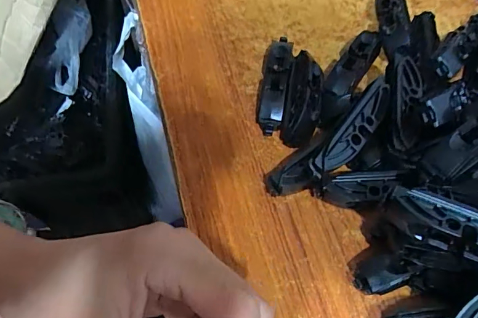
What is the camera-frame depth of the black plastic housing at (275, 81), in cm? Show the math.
Edge pixels: (283, 37), (265, 135)
Real size parallel to the image plane ~ 7.0 cm
Size in pixels = sqrt((283 - 265)**2 + (135 - 37)**2) = 100 px
Focal length ~ 400 px
Distance = focal length * real size / size in pixels = 400 * 7.0 / 100 = 28.0 cm
